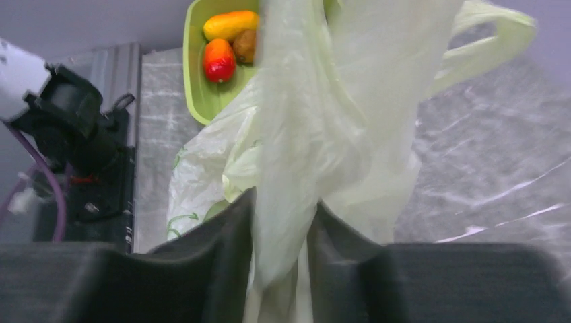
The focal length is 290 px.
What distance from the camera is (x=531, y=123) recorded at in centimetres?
45.2

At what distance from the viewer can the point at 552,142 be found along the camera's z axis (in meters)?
0.43

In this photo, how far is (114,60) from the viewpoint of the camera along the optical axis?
0.58 metres

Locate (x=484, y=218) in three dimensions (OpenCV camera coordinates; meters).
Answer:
(0.249, 0.075, 0.372)

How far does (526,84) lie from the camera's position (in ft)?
1.64

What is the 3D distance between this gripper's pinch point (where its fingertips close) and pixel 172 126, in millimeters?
390

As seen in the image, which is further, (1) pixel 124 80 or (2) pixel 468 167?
(1) pixel 124 80

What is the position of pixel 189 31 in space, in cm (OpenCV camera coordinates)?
(-17.4, -22.1, 50.0)

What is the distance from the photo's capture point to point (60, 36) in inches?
22.12

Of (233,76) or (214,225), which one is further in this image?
(233,76)

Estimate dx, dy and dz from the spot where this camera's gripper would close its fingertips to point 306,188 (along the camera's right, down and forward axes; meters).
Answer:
(0.012, -0.007, -0.025)

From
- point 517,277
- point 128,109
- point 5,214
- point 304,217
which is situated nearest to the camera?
point 517,277

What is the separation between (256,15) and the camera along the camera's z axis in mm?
576

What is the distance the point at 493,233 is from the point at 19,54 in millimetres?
580

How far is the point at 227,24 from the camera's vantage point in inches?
21.56

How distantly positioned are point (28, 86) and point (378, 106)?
1.179 ft

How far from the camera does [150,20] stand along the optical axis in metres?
0.58

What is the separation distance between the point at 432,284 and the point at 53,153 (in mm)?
445

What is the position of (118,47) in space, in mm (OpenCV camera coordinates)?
(-359, -234, 601)

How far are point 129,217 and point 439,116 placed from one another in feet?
1.60

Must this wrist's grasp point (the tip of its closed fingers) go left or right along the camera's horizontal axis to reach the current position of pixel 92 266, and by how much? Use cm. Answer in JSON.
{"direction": "left", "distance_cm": 1.6}

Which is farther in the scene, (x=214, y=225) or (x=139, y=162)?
(x=139, y=162)

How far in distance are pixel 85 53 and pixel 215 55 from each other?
0.31 metres

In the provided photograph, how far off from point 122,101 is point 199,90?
152mm

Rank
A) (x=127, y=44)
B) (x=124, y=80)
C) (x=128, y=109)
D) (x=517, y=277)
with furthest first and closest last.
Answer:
(x=127, y=44) → (x=124, y=80) → (x=128, y=109) → (x=517, y=277)

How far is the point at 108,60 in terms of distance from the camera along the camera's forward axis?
58.1 cm

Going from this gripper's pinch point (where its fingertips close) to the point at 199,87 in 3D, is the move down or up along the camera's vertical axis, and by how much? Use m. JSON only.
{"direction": "up", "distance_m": 0.135}
